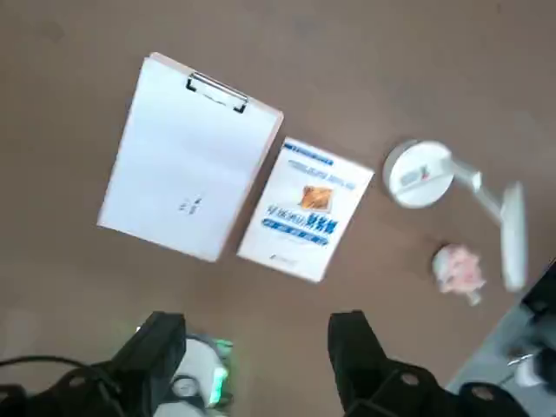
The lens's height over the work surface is fifty-seven centimetres.
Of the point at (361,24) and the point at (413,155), the point at (361,24) is lower.
